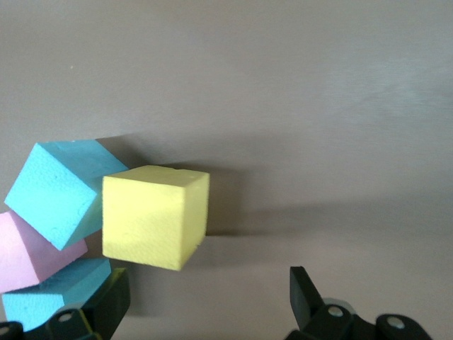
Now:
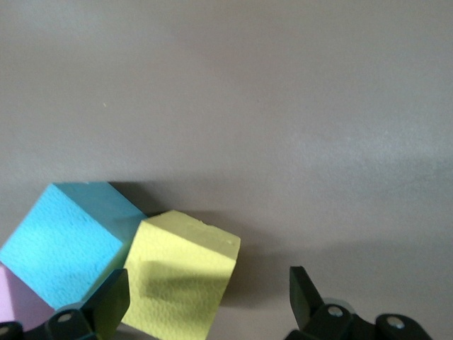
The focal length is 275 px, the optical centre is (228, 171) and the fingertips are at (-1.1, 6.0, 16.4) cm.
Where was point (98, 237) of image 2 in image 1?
[77, 188]
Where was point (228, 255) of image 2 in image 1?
[180, 185]
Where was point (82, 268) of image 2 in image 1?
[68, 212]
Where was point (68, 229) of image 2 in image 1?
[54, 181]
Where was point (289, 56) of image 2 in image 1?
out of view
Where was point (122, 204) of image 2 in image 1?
[105, 159]
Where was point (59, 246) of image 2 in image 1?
[49, 194]
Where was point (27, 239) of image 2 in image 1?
[24, 189]
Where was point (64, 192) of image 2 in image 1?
[47, 150]
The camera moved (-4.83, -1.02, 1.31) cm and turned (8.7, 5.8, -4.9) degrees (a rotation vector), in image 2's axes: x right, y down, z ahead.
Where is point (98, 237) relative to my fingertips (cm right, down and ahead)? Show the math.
Same point in image 1: (77, 188)
Lens distortion: small
Without the rotation = (77, 188) rotated by (-8.7, -5.8, 4.9) degrees = (32, 218)
Disparity in x = 32 - 98 = -66 px
Pixels from centre = 32 - 228 = -196 px
Depth = (focal length * move right - pixels from centre * move ahead) / disparity = (275 * (-4.83) - (-196) * 1.31) / (-66) = (-1328.25 - (-256.76)) / (-66) = -1071.49 / (-66) = 16.2 cm
Right of the camera = (x - centre x) * depth / focal length = (98 - 228) * 16.2 / 275 = -7.7 cm
Down from the camera = (y - centre y) * depth / focal length = (237 - 171) * 16.2 / 275 = 3.9 cm
From the fingertips = (right, down, depth) - fingertips = (-7.7, 3.9, 16.2) - (-1.1, 6.0, 16.4) = (-6.6, -2.1, -0.2) cm
If I closed now, would that point be between the fingertips? no
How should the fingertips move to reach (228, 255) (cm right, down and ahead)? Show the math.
Same point in image 1: (180, 185)
Lens distortion: small
Without the rotation = (180, 185) rotated by (-8.7, -5.8, 4.9) degrees = (147, 223)
Disparity in x = 147 - 228 = -81 px
Pixels from centre = 147 - 228 = -81 px
Depth = (focal length * move right - pixels from centre * move ahead) / disparity = (275 * (-4.83) - (-81) * 1.31) / (-81) = (-1328.25 - (-106.11)) / (-81) = -1222.14 / (-81) = 15.1 cm
Right of the camera = (x - centre x) * depth / focal length = (228 - 228) * 15.1 / 275 = 0.0 cm
Down from the camera = (y - centre y) * depth / focal length = (255 - 171) * 15.1 / 275 = 4.6 cm
From the fingertips = (right, down, depth) - fingertips = (0.0, 4.6, 15.1) - (-1.1, 6.0, 16.4) = (1.1, -1.4, -1.3) cm
If I closed now, would that point be between the fingertips? maybe
